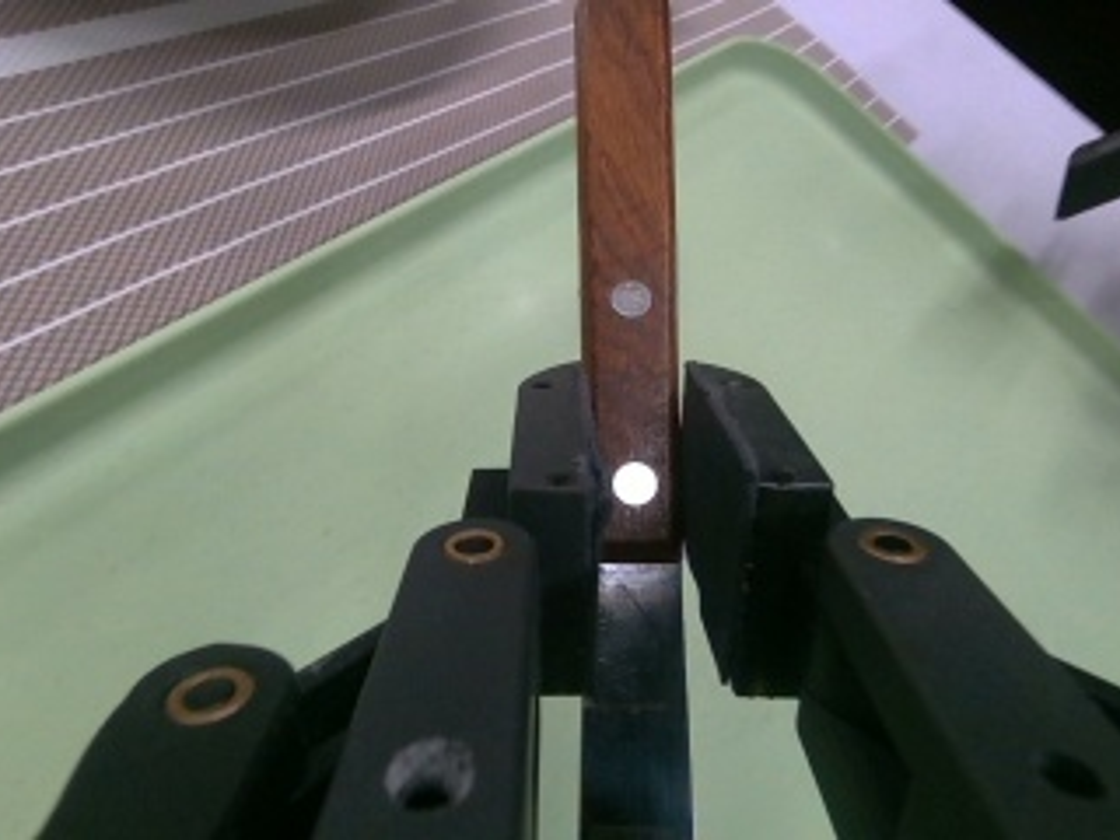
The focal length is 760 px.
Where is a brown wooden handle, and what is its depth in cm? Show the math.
Location: (624, 127)
Endpoints: (584, 280), (675, 278)
Size in pixels = sqrt((675 - 584)**2 + (280 - 278)**2) = 91 px
Real size ~ 1.2 cm
Depth = focal length * real size / size in pixels = 760 * 1.2 / 91 = 10.0 cm
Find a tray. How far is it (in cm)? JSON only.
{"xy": [194, 502], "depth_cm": 14.3}
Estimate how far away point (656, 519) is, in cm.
9.5
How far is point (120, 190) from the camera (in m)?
0.172
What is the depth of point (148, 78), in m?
0.190
